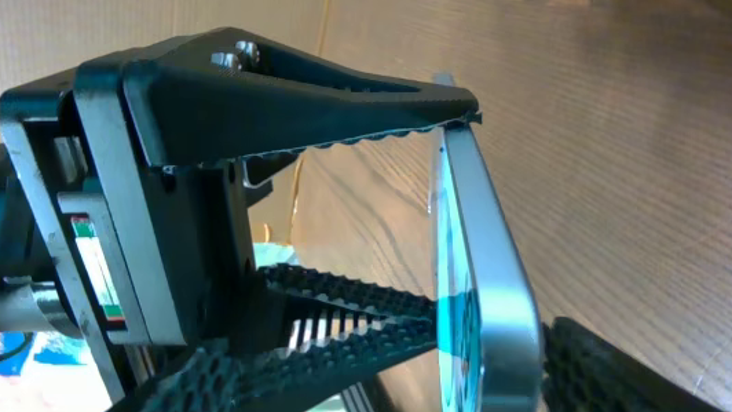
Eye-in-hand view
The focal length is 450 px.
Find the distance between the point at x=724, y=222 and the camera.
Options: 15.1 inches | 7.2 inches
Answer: 7.2 inches
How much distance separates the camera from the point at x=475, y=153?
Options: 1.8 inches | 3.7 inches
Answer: 3.7 inches
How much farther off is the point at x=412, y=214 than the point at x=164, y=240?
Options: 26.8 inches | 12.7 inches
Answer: 12.7 inches
